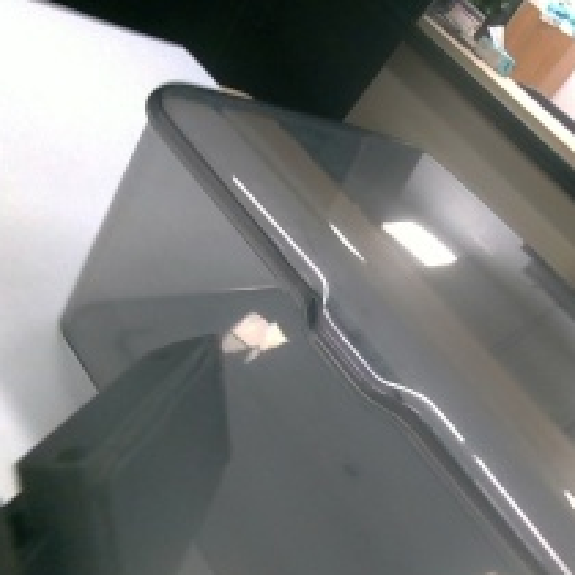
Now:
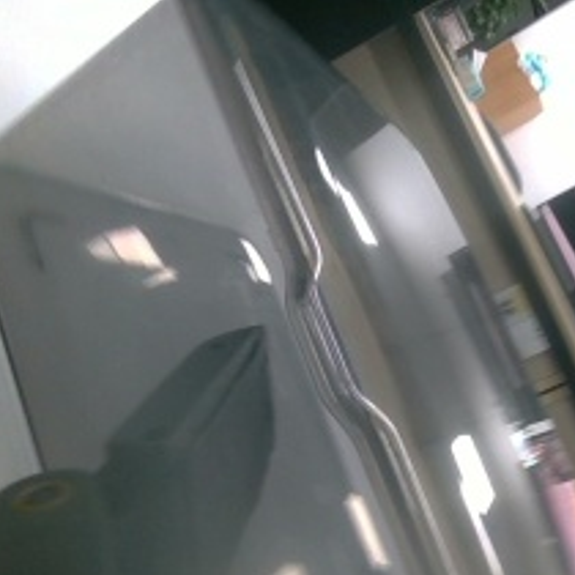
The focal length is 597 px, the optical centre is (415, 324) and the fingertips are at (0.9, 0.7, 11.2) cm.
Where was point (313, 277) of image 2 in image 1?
[322, 301]
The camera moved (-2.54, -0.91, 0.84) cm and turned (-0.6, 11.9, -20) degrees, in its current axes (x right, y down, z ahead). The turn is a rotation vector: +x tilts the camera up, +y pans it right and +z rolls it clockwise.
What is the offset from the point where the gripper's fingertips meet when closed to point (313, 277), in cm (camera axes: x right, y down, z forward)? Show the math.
Same point in image 1: (322, 301)
Lens distortion: small
With the camera's turn undone = (322, 301) rotated by (0.6, -11.9, 20) degrees = (207, 239)
Parallax in x = 207 - 313 = -106 px
Pixels from centre = 207 - 415 = -208 px
Depth = (focal length * move right - pixels from centre * move ahead) / parallax = (597 * (-2.54) - (-208) * 0.84) / (-106) = (-1516.38 - (-174.72)) / (-106) = -1341.66 / (-106) = 12.7 cm
Right of the camera = (x - centre x) * depth / focal length = (313 - 415) * 12.7 / 597 = -2.2 cm
Down from the camera = (y - centre y) * depth / focal length = (277 - 324) * 12.7 / 597 = -1.0 cm
Offset = (right, down, depth) - fingertips = (-2.2, -1.0, 12.7) - (0.9, 0.7, 11.2) = (-3.1, -1.7, 1.5) cm
Between the fingers? no
